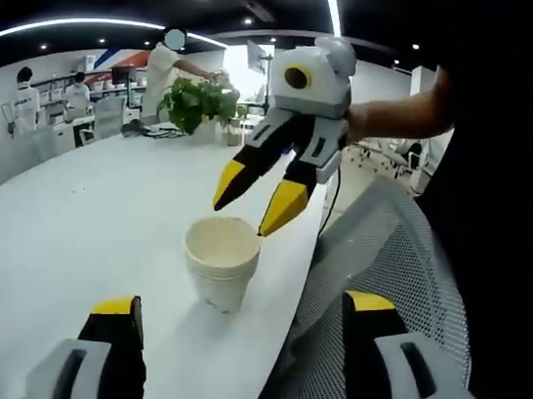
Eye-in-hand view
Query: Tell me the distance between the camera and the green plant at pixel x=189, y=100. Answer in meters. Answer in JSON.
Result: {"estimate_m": 0.730}
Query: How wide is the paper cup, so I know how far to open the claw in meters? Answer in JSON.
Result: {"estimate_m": 0.062}
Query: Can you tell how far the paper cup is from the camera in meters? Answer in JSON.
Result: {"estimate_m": 0.213}
